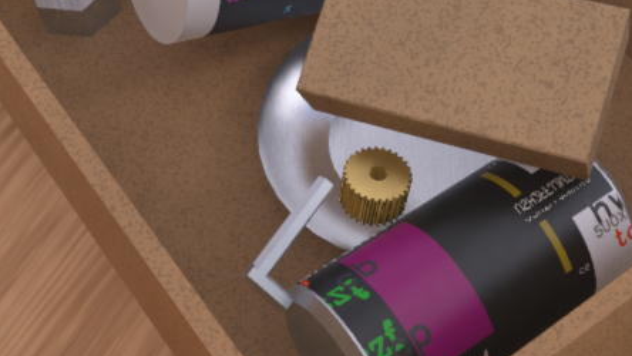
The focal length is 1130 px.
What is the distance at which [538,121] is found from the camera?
0.39 meters

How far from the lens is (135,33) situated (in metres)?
0.56

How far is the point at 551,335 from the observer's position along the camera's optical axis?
1.102 feet

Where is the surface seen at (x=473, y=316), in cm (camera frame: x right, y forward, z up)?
(5.4, 38.4, -4.7)

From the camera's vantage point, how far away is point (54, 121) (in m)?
0.39

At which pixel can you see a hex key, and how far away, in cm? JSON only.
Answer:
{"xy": [281, 244], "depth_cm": 39.4}

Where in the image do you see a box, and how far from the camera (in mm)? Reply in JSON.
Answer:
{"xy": [466, 61], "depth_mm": 397}

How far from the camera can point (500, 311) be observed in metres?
0.39

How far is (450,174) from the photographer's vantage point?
49.9cm

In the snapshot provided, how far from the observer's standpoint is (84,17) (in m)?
0.55

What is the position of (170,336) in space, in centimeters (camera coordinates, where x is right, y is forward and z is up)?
(-5.6, 43.6, -6.1)

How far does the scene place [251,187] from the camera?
50.7 cm
